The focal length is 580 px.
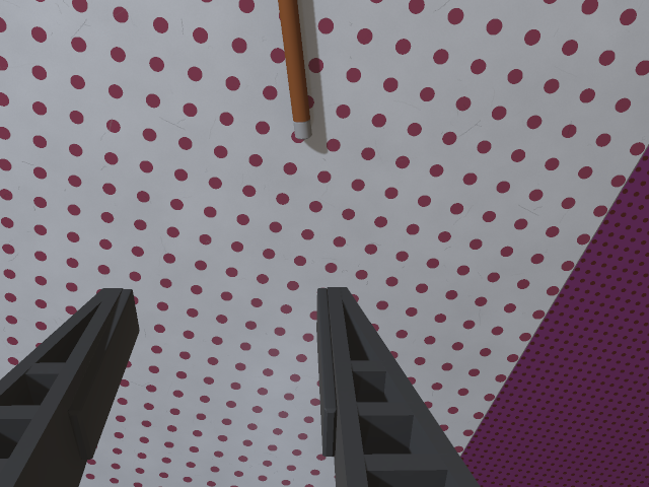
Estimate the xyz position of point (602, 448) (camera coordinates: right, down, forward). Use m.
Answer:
(0.871, 0.643, 1.848)

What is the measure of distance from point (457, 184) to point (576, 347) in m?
1.418

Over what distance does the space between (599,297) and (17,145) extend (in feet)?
4.882

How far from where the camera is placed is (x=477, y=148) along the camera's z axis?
371 mm

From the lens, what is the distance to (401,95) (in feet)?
1.159

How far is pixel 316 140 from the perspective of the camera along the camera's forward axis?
0.369 m

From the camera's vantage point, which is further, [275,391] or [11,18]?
[275,391]

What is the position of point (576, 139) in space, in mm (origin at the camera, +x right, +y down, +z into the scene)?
(157, -65, 366)

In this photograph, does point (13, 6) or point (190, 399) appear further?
point (190, 399)

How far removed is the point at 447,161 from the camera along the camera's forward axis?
1.233 feet

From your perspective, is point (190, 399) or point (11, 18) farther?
point (190, 399)

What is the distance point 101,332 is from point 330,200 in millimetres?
297

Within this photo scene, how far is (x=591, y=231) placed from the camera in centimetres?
40.2

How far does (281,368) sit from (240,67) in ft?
0.806

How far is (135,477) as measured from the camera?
0.558 meters

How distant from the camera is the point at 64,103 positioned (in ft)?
1.178

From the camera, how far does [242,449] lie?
1.748ft
